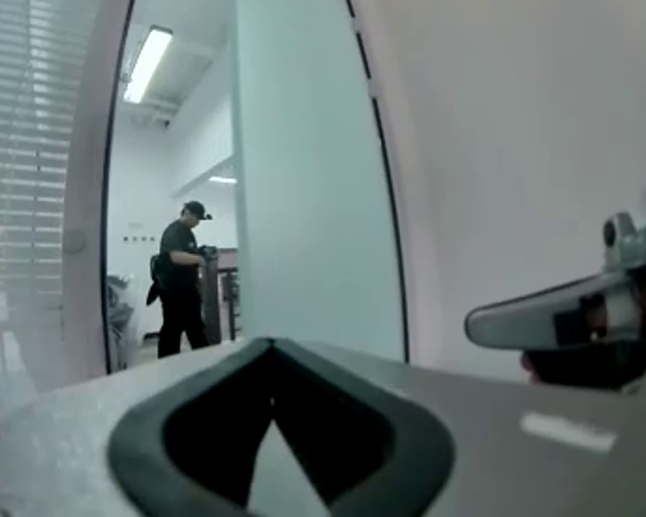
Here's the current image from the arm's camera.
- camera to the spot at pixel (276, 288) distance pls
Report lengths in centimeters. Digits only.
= 55.9
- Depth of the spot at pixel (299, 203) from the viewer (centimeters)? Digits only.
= 61.9
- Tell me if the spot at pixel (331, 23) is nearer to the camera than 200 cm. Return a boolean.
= true
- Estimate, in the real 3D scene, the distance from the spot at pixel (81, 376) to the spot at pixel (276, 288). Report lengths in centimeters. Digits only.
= 36.6
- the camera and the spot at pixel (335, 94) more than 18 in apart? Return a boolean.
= true
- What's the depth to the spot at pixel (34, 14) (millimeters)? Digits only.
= 177
